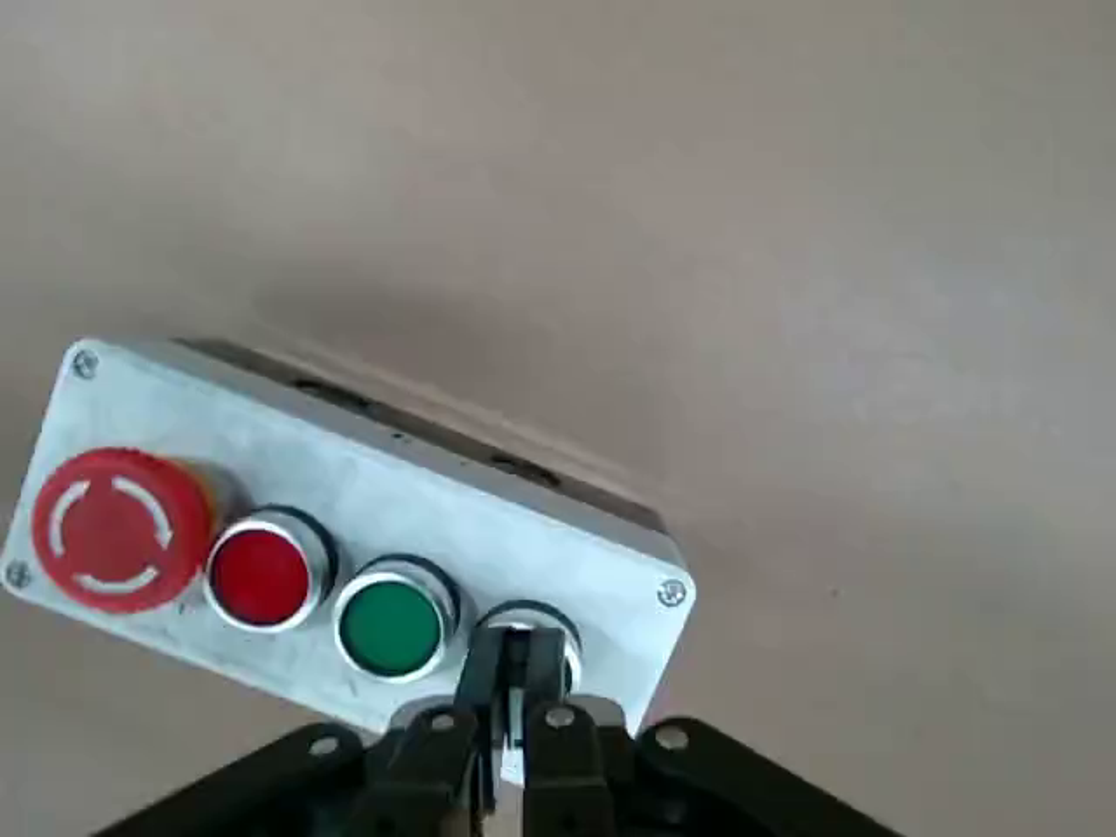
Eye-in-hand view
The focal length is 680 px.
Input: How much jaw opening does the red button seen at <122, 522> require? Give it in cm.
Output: 3.9
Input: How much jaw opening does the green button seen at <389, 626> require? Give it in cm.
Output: 2.4
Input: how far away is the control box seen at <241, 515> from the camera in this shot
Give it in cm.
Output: 16.7
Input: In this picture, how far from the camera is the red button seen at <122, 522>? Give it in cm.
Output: 14.9
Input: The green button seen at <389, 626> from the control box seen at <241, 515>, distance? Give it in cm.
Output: 4.7
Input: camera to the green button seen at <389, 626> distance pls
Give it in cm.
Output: 15.8
